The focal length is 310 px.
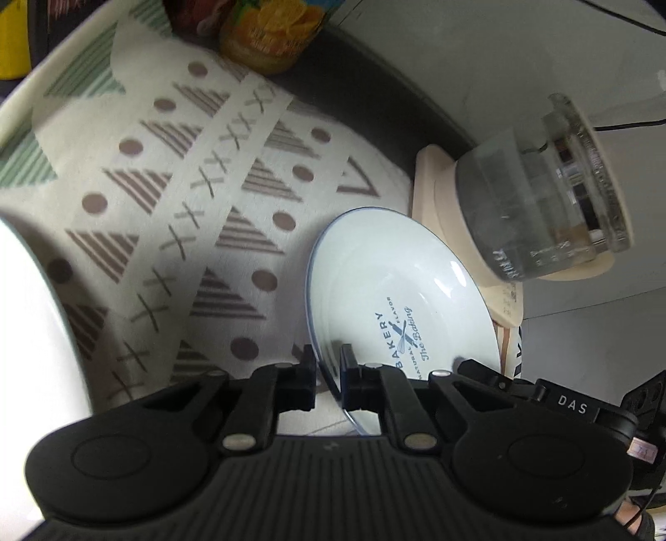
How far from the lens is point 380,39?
0.247 meters

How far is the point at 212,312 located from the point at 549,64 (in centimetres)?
38.6

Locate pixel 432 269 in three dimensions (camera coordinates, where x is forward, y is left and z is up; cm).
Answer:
(22.6, -7.8, 0.6)

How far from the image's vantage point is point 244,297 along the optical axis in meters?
0.182

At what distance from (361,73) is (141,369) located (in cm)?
31.5

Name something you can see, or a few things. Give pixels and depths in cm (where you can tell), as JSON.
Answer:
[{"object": "white plate", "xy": [396, 283], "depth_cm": 21.3}, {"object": "large white dish", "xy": [29, 333]}, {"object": "patterned cloth", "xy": [167, 208], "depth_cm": 16.5}]

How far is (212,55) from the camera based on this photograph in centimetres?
19.8

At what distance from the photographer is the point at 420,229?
220 mm

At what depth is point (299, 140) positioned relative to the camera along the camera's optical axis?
0.755ft

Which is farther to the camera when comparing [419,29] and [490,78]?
[490,78]

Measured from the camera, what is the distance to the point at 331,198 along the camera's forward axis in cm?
23.5

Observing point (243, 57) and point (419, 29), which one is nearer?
point (243, 57)

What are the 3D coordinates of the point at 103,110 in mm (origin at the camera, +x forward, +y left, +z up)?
(146, 155, 114)

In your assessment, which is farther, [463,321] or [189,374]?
[463,321]

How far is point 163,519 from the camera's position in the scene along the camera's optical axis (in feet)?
0.112

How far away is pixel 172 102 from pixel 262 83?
80 mm

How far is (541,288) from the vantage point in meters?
0.661

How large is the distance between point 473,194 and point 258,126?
18.5 cm
